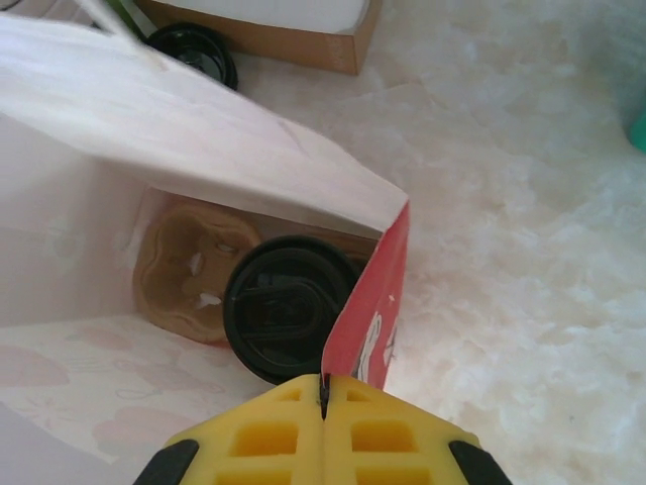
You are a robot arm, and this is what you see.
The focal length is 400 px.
Report the depth value at point (377,172).
A: 351 mm
B: 82 mm
C: 169 mm
A: 351 mm
How far away does point (483,200) sit from the point where this was shot?
A: 717 mm
B: 490 mm
C: 335 mm
C: 335 mm
how far away is point (538,218) from point (377,172)
A: 57 mm
B: 140 mm
C: 89 mm
D: 219 mm
B: 140 mm
Work out how far point (433,68) is from the camera's viewpoint.
A: 351 mm
B: 236 mm
C: 523 mm
A: 351 mm
I need the actual distance from point (629,297) to point (433,68), not the on-screen one.
A: 175 mm
B: 250 mm
C: 122 mm
D: 356 mm
B: 250 mm
